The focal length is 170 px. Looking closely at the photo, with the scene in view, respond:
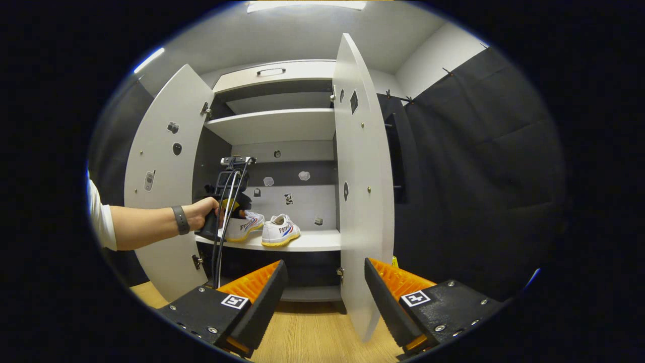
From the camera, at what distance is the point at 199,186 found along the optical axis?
0.45 metres

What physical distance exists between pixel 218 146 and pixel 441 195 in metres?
1.20

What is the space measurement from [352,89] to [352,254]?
1.107ft

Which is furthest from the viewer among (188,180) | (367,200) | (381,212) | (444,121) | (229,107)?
(444,121)

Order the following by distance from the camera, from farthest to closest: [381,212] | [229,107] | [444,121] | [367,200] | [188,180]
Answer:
[444,121], [229,107], [188,180], [367,200], [381,212]

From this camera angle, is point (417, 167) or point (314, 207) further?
point (417, 167)

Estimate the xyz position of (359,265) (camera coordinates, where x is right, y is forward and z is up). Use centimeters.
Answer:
(5.8, 22.8, -14.7)

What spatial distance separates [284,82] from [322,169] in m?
0.44

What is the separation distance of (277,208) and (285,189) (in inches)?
4.09

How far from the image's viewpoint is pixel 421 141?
3.100ft

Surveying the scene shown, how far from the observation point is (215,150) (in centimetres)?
54.3

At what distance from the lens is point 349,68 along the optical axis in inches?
8.99

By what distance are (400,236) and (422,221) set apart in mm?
182

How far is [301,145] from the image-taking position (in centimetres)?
70.5

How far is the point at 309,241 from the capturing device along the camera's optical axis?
1.549ft

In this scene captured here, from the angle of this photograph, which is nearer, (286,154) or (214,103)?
(214,103)

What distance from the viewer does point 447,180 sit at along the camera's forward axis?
2.443 feet

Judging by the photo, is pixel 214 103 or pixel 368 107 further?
pixel 214 103

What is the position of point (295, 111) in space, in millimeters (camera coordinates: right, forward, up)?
(-89, 455, 266)

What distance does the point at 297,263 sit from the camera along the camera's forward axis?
0.64 m

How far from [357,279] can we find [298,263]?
0.49 metres

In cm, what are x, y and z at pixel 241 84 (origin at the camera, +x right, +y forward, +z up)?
(-31.1, 43.5, 43.3)

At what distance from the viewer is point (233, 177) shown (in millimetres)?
352
